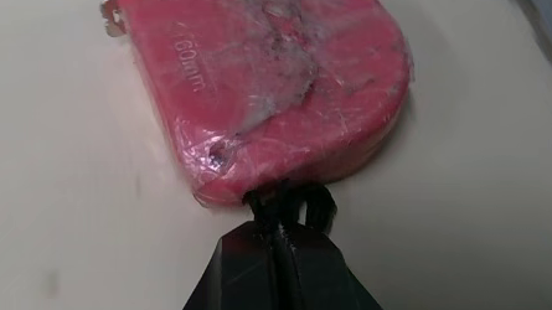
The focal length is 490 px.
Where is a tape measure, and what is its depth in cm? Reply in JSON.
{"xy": [272, 65], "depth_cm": 10.0}
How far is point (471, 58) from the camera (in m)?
0.115
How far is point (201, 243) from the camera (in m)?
0.094
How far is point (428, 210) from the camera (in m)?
0.098
